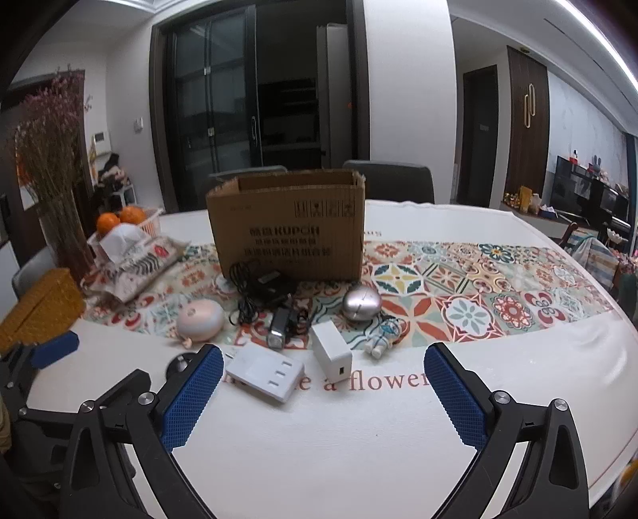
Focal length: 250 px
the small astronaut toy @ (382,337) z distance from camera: 0.265 meters
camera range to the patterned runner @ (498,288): 0.354 meters
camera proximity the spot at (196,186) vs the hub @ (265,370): the hub @ (265,370)
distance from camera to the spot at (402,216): 0.644 meters
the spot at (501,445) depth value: 0.043 meters
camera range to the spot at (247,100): 1.295 meters
